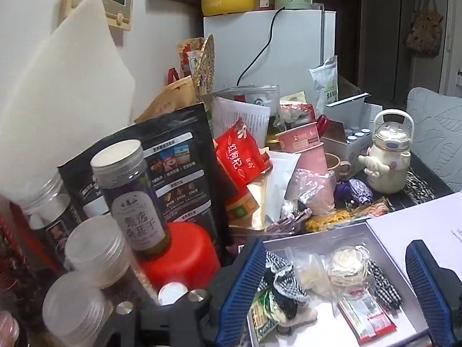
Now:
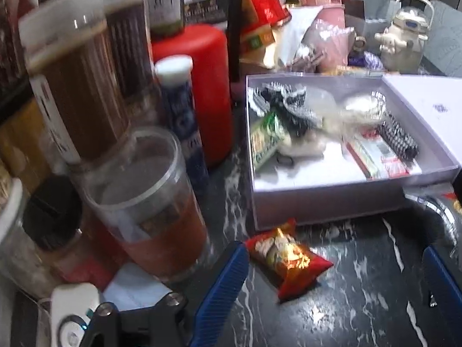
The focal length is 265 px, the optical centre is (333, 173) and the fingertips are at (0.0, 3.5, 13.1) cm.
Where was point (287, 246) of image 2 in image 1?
out of view
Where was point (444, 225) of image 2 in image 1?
out of view
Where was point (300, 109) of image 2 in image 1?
[290, 287]
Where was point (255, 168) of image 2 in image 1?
[259, 340]
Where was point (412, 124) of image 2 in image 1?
[395, 275]
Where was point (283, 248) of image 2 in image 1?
out of view
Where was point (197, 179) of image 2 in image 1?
out of view
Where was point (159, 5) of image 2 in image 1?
[142, 233]
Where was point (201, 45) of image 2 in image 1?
[191, 262]
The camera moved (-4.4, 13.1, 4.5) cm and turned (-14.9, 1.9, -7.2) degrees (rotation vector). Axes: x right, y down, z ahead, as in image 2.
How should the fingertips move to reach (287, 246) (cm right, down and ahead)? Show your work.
Same point in image 1: out of view, so can't triangulate
Depth by eye ≈ 20.6 cm
Right of the camera ≈ -3.6 cm
Down from the camera ≈ 5.9 cm
Offset = (right, down, depth) - fingertips = (-3.6, 5.9, 20.6) - (0.0, 3.5, 13.1) = (-3.6, 2.4, 7.5) cm
Would the fingertips close on that exact spot? no
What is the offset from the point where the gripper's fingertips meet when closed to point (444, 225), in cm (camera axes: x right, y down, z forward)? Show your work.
Same point in image 1: out of view, so can't triangulate
Depth by eye ≈ 22.7 cm
Right of the camera ≈ 10.3 cm
Down from the camera ≈ 4.9 cm
Offset = (right, down, depth) - fingertips = (10.3, 4.9, 22.7) - (0.0, 3.5, 13.1) = (10.3, 1.4, 9.6) cm
Would the fingertips close on that exact spot? no
